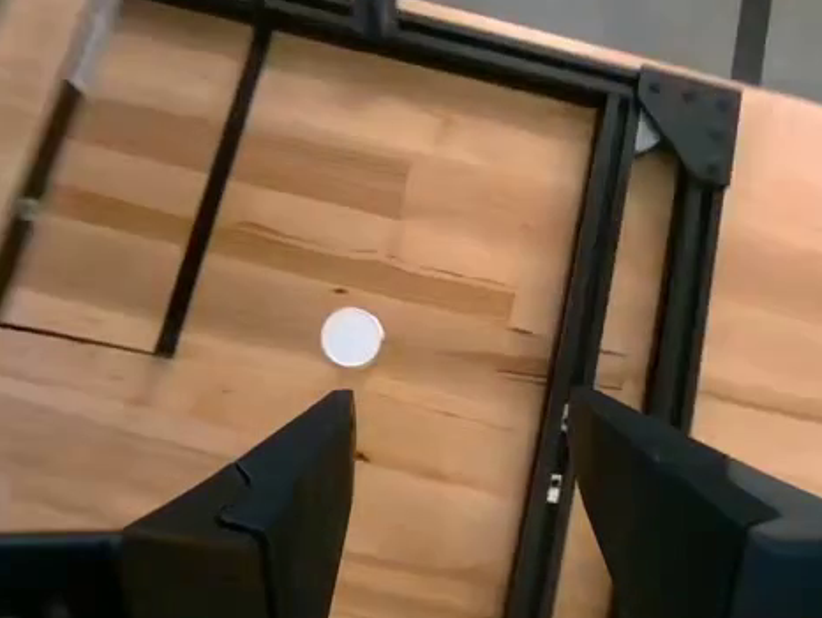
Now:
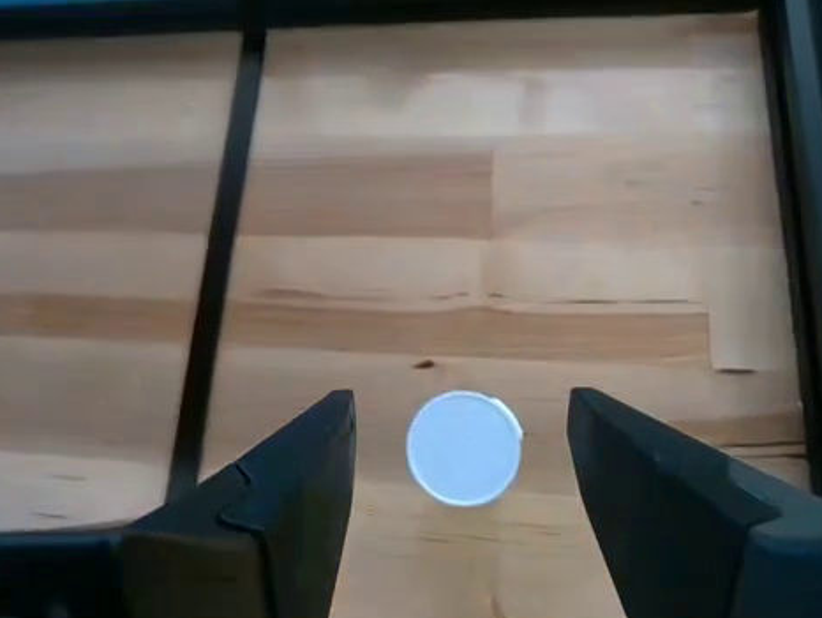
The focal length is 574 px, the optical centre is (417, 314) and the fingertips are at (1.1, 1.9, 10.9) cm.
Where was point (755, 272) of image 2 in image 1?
[548, 275]
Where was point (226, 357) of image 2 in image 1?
[210, 260]
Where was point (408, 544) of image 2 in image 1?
[309, 390]
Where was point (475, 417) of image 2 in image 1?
[360, 324]
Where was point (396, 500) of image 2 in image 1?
[306, 364]
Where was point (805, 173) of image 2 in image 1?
[586, 224]
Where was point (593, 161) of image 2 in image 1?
[472, 184]
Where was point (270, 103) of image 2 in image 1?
[266, 87]
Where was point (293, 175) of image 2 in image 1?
[274, 145]
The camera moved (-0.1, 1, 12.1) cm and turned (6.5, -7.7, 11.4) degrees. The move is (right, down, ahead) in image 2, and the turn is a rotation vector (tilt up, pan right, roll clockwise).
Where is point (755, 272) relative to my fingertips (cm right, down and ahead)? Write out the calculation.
In image 1: (548, 275)
Lens distortion: small
With the camera's turn undone = (548, 275) rotated by (-6.5, 7.7, -11.4) degrees = (627, 306)
Parallax in x = 627 - 755 = -128 px
Pixels from centre = 627 - 417 = 210 px
Depth = (focal length * move right - pixels from centre * move ahead) / parallax = (574 * (-0.1) - 210 * 12.1) / (-128) = (-57.4 - 2541) / (-128) = -2598.4 / (-128) = 20.3 cm
Right of the camera = (x - centre x) * depth / focal length = (755 - 417) * 20.3 / 574 = 12.0 cm
Down from the camera = (y - centre y) * depth / focal length = (272 - 314) * 20.3 / 574 = -1.5 cm
From the fingertips = (right, down, depth) - fingertips = (12.0, -1.5, 20.3) - (1.1, 1.9, 10.9) = (10.9, -3.4, 9.4) cm
Would closing now pinch that exact spot? no
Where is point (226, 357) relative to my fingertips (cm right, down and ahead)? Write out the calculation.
In image 1: (210, 260)
Lens distortion: small
With the camera's turn undone = (210, 260) rotated by (-6.5, 7.7, -11.4) degrees = (293, 359)
Parallax in x = 293 - 226 = 67 px
Pixels from centre = 293 - 417 = -124 px
Depth = (focal length * move right - pixels from centre * move ahead) / parallax = (574 * (-0.1) - (-124) * 12.1) / 67 = (-57.4 - (-1500.4)) / 67 = 1443 / 67 = 21.5 cm
Right of the camera = (x - centre x) * depth / focal length = (226 - 417) * 21.5 / 574 = -7.2 cm
Down from the camera = (y - centre y) * depth / focal length = (357 - 314) * 21.5 / 574 = 1.6 cm
From the fingertips = (right, down, depth) - fingertips = (-7.2, 1.6, 21.5) - (1.1, 1.9, 10.9) = (-8.3, -0.3, 10.6) cm
Would closing now pinch that exact spot? no
